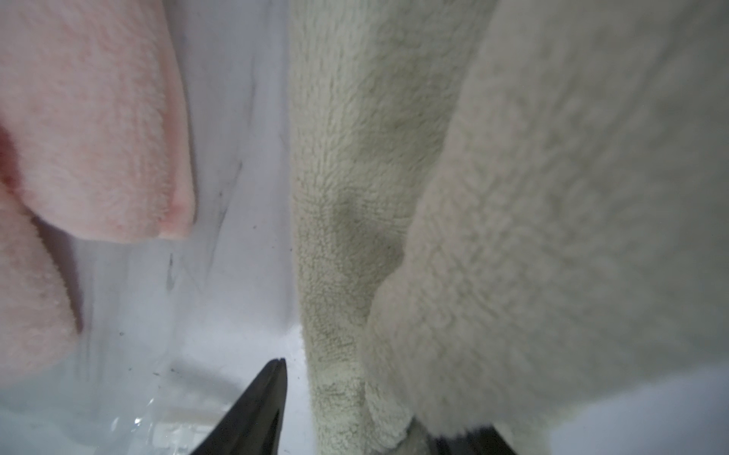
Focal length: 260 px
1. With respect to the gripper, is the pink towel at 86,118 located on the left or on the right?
left
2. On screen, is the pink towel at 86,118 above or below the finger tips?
above
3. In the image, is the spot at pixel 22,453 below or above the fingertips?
below
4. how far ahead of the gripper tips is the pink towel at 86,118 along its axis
0.4 in
